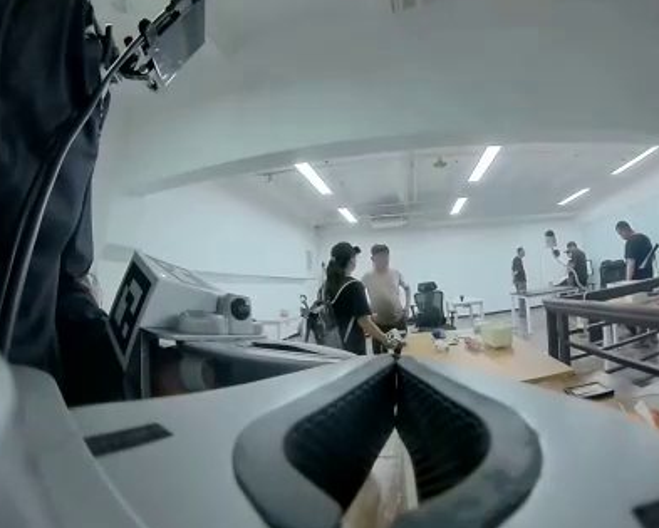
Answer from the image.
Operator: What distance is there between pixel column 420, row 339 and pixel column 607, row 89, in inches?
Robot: Approximately 106.3in.
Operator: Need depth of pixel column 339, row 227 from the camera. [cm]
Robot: 626.0cm or so.
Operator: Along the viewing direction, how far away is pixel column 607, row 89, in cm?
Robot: It's about 93.6cm away.
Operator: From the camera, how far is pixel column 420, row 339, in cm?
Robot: It's about 196.8cm away.
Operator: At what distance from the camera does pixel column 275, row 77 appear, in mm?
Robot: Looks like 1839mm.
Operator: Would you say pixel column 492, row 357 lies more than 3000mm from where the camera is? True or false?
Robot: false
